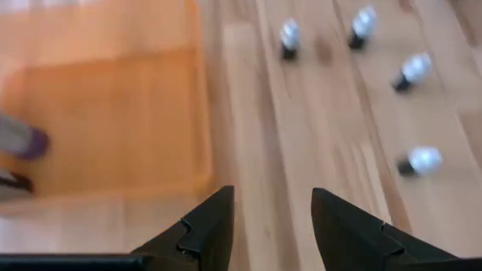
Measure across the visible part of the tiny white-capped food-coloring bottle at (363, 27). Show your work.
Physical span: about 2.1 cm
Edges: (352, 25), (374, 29)
Apparent span = sqrt((374 - 352)^2 + (29 - 25)^2) = 22 px
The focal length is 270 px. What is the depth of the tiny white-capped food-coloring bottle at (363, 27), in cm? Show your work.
Depth = focal length * physical span / apparent span = 270 * 2.1 / 22 = 25.8 cm
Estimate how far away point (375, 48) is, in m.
0.305
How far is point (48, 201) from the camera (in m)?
0.264
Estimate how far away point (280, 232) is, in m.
0.257
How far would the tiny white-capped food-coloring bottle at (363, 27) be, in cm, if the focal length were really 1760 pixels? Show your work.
Depth = focal length * physical span / apparent span = 1760 * 2.1 / 22 = 168.0 cm
